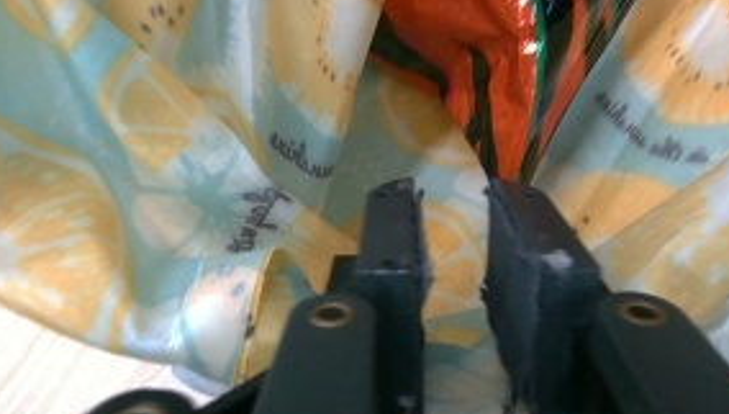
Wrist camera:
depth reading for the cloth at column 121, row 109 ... 9.6 cm
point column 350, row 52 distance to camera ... 12.0 cm
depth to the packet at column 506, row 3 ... 11.6 cm
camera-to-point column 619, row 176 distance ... 14.2 cm
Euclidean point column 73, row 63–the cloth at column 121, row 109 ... 1.1 cm
